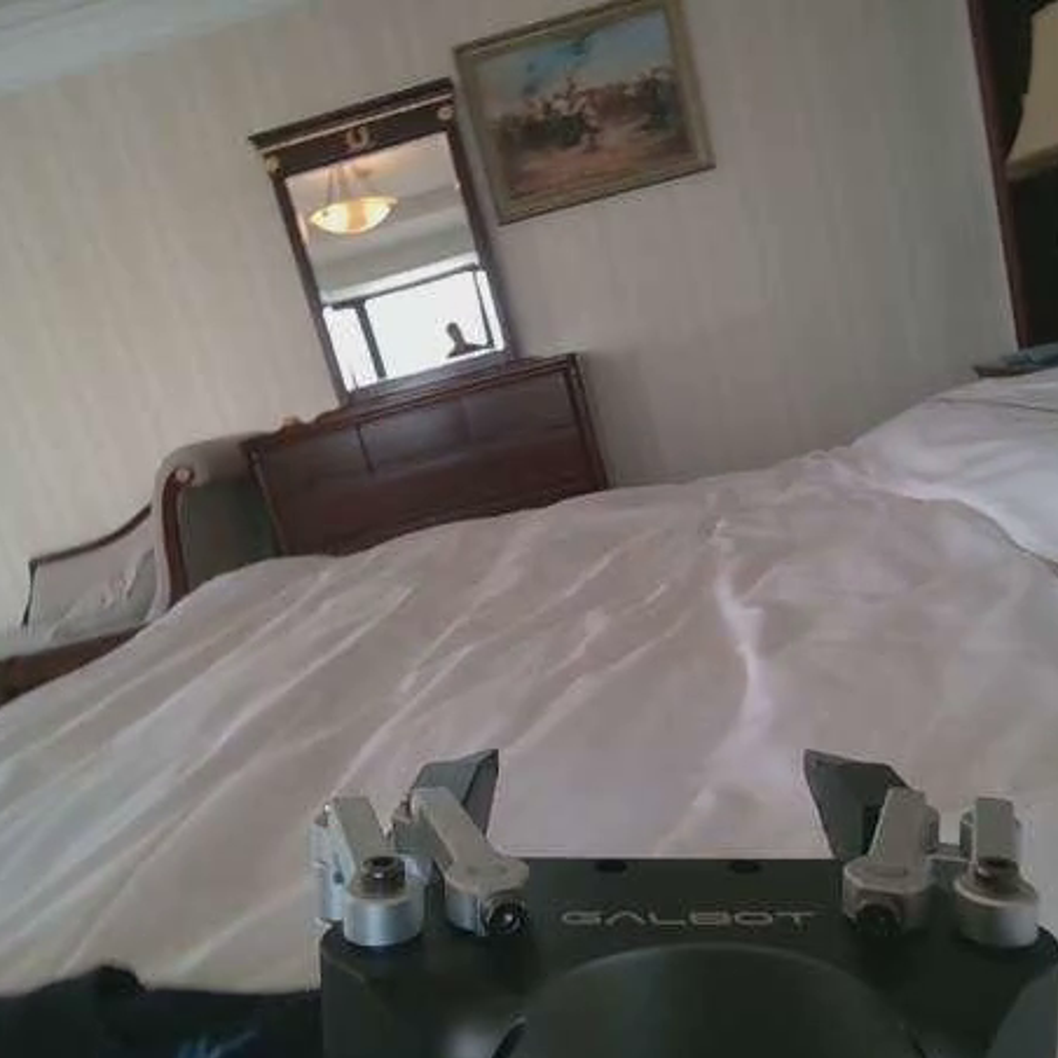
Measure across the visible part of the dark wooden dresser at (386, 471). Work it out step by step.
True size ≈ 110.8 cm
Edges: (268, 505), (588, 416)
Size in the image = √((588 − 268)² + (505 − 416)²) = 332 px
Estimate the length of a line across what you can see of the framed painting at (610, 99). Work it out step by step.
True size ≈ 77.4 cm
Edges: (475, 136), (692, 77)
Size in the image = √((692 − 475)² + (136 − 77)²) = 225 px
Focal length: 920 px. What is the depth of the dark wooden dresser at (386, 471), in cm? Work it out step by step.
Distance from the camera = focal length × true size / size in the image = 920 × 110.8 / 332 = 307.0 cm
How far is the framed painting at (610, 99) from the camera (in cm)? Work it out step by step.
Distance from the camera = focal length × true size / size in the image = 920 × 77.4 / 225 = 316.5 cm
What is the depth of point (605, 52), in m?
3.114
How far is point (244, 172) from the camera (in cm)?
324.0
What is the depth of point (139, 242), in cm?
330.1
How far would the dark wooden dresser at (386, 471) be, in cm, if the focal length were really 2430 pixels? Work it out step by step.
Distance from the camera = focal length × true size / size in the image = 2430 × 110.8 / 332 = 811.0 cm
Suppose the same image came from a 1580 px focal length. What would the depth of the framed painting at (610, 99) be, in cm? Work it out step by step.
Distance from the camera = focal length × true size / size in the image = 1580 × 77.4 / 225 = 543.5 cm
